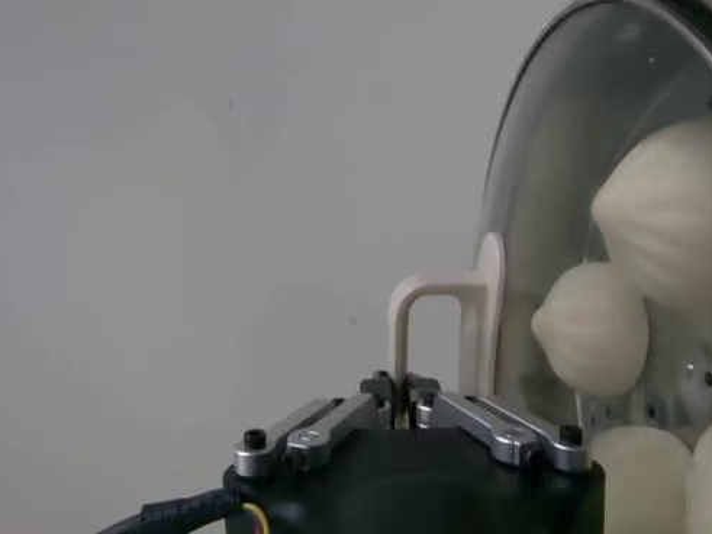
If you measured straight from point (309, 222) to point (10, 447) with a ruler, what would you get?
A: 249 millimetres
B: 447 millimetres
B
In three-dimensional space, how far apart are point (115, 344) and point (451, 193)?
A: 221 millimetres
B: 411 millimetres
B
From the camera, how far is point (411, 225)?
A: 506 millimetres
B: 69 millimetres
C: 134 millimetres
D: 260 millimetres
A
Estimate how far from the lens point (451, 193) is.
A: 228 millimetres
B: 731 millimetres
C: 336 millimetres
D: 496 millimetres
D
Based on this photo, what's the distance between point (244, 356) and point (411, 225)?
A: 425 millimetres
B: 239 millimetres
B
